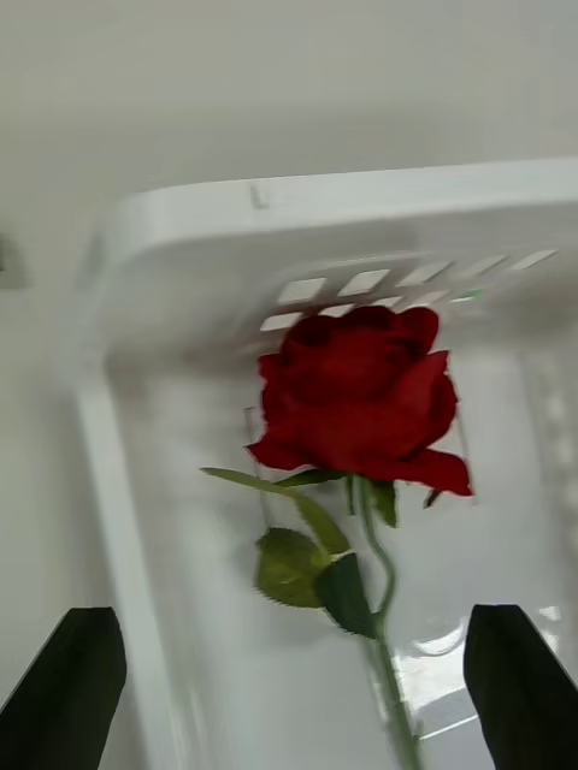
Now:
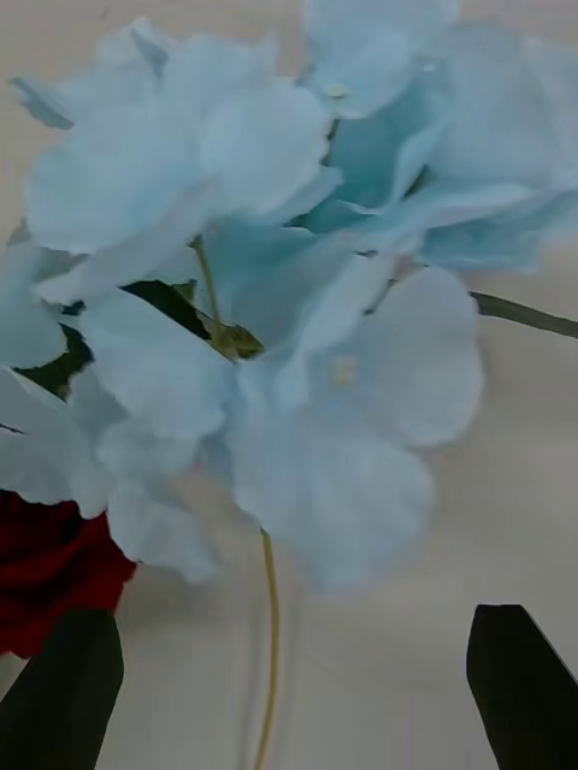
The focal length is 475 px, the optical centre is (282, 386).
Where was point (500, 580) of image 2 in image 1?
out of view
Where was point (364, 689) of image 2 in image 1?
out of view
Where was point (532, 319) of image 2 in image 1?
out of view
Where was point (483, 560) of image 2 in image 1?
out of view
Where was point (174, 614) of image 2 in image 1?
out of view
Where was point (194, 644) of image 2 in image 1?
out of view
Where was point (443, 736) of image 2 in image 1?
out of view
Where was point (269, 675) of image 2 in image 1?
out of view
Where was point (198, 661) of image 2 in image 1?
out of view
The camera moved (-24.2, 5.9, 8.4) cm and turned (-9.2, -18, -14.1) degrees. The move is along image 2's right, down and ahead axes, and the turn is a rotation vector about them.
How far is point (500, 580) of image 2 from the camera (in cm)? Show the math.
Match in image 1: out of view, so can't triangulate
Depth by eye ~ 18.1 cm
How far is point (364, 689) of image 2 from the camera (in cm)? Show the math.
Match in image 1: out of view, so can't triangulate
Depth by eye ~ 19.2 cm
